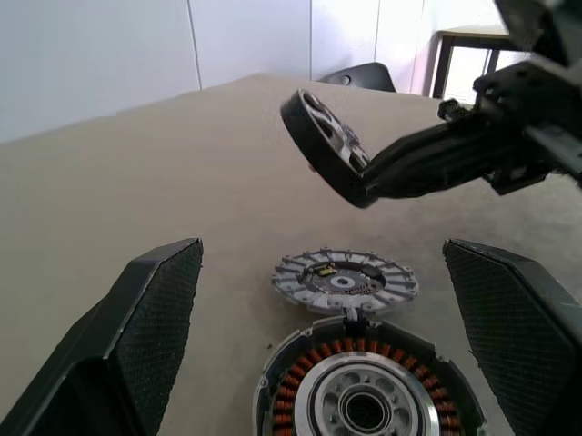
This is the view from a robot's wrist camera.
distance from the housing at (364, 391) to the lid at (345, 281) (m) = 0.083
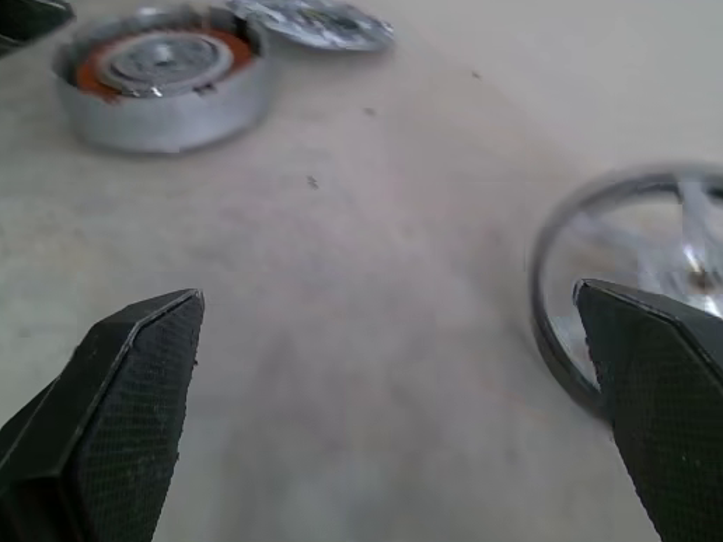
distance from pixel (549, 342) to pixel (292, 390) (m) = 0.072
